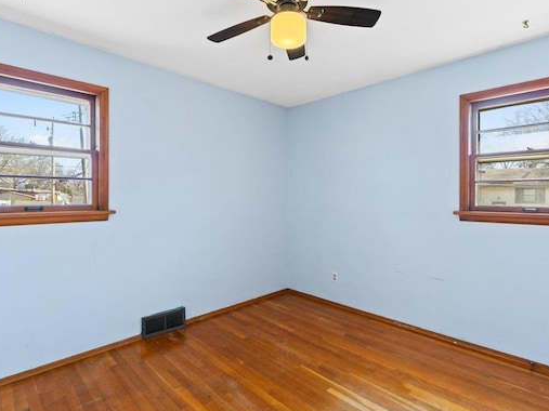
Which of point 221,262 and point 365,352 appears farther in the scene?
point 221,262

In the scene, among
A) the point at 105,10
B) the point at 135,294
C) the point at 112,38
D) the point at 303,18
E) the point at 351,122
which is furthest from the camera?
the point at 351,122

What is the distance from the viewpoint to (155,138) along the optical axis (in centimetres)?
298

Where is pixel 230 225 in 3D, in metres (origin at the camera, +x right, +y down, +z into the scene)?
(-0.53, 0.24, 3.66)

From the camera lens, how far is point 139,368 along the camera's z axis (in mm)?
2429

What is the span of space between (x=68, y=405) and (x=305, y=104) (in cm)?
381

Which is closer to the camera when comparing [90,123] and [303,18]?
[303,18]

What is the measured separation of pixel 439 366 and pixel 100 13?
3655mm

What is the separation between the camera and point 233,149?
12.0 feet

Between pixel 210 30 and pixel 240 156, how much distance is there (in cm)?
162

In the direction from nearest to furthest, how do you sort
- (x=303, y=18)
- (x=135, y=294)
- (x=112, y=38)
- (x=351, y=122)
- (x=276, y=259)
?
(x=303, y=18) → (x=112, y=38) → (x=135, y=294) → (x=351, y=122) → (x=276, y=259)

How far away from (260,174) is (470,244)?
246cm

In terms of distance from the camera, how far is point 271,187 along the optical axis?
13.5ft

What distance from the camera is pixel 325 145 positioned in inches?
151

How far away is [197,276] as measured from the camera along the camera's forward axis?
11.0 feet

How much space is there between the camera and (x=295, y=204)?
423 centimetres

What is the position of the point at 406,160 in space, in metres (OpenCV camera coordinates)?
(1.37, -0.47, 3.11)

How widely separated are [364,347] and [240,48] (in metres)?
2.83

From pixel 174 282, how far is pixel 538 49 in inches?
150

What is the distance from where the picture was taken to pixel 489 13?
2020 mm

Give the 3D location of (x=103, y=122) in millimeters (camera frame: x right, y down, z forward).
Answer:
(-1495, -727, 2660)

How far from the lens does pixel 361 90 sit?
346 centimetres

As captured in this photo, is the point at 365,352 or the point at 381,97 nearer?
the point at 365,352
